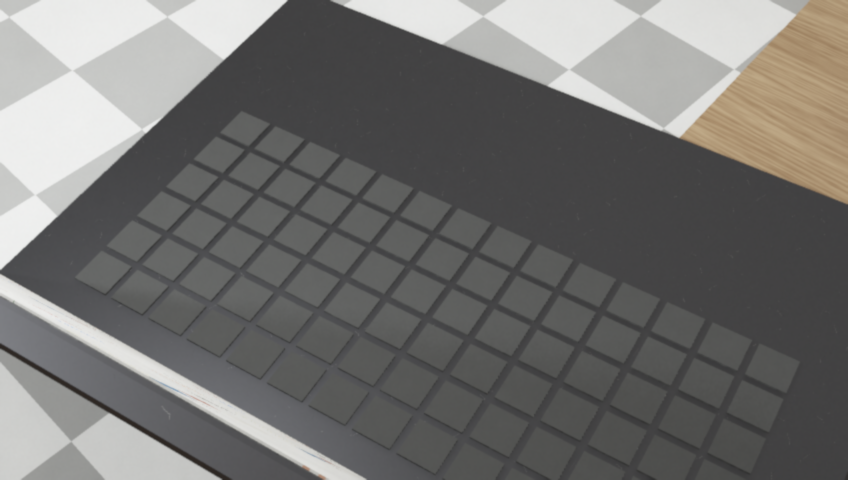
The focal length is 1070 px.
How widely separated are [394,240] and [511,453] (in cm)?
10.6

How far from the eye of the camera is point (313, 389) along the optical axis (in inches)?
15.66

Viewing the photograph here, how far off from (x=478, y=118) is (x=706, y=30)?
0.474 feet

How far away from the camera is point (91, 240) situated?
1.452 ft

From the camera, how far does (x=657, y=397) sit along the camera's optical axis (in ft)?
1.295

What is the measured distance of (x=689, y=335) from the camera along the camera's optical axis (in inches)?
16.22

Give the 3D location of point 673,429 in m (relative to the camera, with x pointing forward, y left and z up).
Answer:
(0.386, -0.090, -0.069)

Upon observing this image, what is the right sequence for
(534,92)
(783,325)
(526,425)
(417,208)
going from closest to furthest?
(526,425) → (783,325) → (417,208) → (534,92)

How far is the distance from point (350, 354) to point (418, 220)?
0.234ft

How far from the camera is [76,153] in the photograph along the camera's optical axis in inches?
19.42

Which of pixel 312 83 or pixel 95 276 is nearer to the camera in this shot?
pixel 95 276

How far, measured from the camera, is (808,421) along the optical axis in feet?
1.278

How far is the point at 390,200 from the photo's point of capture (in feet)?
1.493

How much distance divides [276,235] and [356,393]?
8.4 centimetres

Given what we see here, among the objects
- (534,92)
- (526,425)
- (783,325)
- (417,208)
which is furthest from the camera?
(534,92)

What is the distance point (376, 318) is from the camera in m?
0.417

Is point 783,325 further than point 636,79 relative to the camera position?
No

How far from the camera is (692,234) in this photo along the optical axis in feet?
1.460

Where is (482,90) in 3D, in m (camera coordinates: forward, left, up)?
(0.499, -0.027, 0.070)

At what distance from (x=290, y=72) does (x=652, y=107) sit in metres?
0.174

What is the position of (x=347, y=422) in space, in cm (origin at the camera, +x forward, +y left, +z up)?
(38.9, 2.8, -6.6)

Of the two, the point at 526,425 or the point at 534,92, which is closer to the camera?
the point at 526,425

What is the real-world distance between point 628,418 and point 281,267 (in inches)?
5.87
